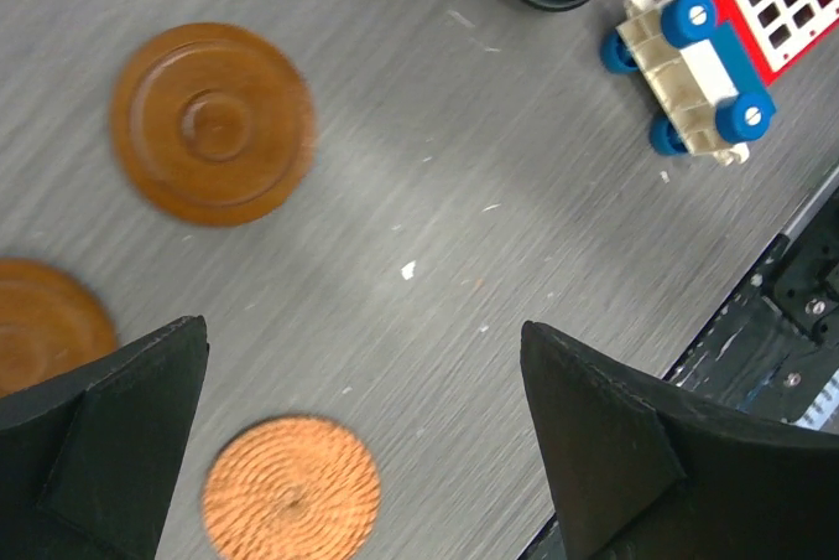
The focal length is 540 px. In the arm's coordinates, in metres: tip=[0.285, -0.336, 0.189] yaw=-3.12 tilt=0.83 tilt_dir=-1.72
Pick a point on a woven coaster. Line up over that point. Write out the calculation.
Woven coaster: pixel (292, 501)
Where the gripper would land: (314, 280)
Offset right in the image ≈ -0.014 m
Offset up in the image ≈ -0.135 m
Image right, in the arm's axes = (cos(yaw), sin(yaw)) = (cos(-3.12), sin(-3.12)) = (-1.000, -0.022)
Image up, in the arm's axes = (-sin(yaw), cos(yaw)) = (0.022, -1.000)
Move = offset right · image right + offset up · image up = -0.014 · (-1.000, -0.022) + (-0.135) · (0.022, -1.000) = (0.011, 0.135) m
Target = tip + move = (0.285, -0.336) + (0.011, 0.135) = (0.296, -0.201) m
Distance to move = √(0.011² + 0.135²) = 0.135 m
Lined up already (within 0.02 m)? 0.135 ≥ 0.02, so no
